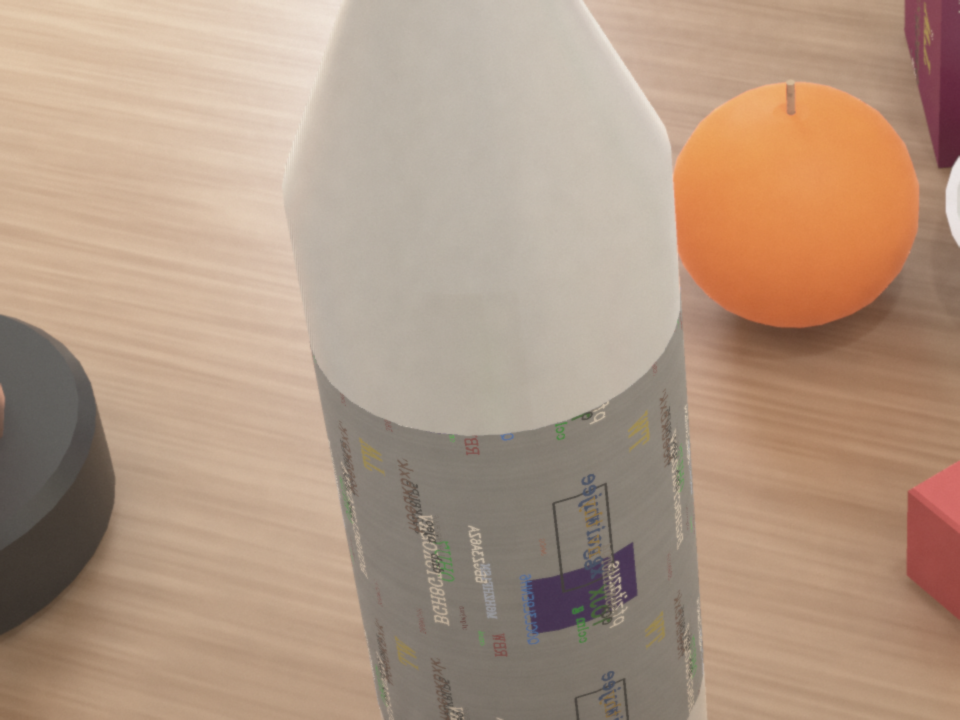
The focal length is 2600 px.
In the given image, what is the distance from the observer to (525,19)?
1.526 feet

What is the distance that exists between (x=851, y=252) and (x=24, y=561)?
234mm

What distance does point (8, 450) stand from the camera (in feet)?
2.24

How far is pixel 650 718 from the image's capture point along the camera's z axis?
1.871 ft

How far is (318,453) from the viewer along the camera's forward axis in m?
0.72

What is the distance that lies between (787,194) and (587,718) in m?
0.19

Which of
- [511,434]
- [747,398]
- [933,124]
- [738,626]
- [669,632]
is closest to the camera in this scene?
[511,434]

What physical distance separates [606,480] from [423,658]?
0.07 meters

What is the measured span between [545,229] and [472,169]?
1.8 cm

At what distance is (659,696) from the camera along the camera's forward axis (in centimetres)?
56.9

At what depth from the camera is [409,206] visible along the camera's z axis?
0.47 meters

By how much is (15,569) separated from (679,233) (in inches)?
8.01

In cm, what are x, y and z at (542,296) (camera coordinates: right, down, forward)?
(1.2, -1.2, 48.0)

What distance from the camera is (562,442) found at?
505 millimetres

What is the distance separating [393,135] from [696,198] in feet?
0.83

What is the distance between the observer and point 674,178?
0.72 m

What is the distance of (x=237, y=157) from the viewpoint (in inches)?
32.60

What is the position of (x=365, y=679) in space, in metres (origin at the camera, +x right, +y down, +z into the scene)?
(-0.029, 0.081, 0.658)

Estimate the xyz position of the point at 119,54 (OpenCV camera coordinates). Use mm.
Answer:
(-122, -103, 878)

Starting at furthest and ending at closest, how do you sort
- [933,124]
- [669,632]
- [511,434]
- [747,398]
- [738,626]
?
[933,124] → [747,398] → [738,626] → [669,632] → [511,434]

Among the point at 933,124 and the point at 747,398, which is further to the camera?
the point at 933,124

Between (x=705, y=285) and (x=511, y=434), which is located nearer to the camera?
(x=511, y=434)
